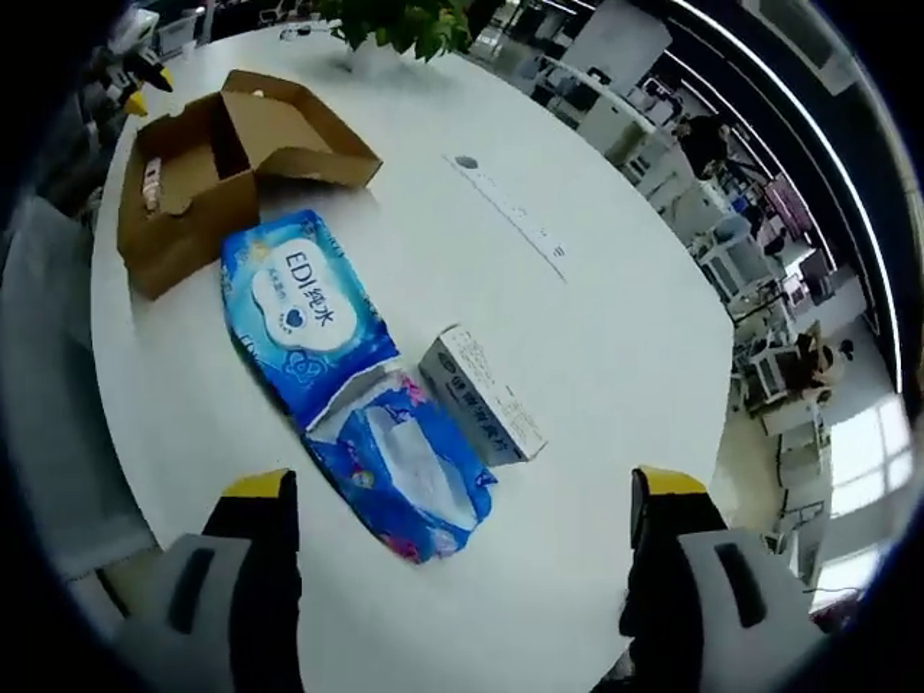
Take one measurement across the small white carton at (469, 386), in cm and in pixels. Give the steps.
True size ≈ 11.5 cm
Endpoints: (434, 339), (525, 461)
Size in pixels = √((525 − 434)² + (461 − 339)²) = 152 px
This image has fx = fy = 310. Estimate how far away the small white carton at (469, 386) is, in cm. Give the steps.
Distance = focal length × true size / size in pixels = 310 × 11.5 / 152 = 23.5 cm
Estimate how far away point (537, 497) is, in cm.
26.3
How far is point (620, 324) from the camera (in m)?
0.410
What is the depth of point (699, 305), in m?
0.580
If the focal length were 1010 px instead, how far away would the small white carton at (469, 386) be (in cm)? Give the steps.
Distance = focal length × true size / size in pixels = 1010 × 11.5 / 152 = 76.4 cm
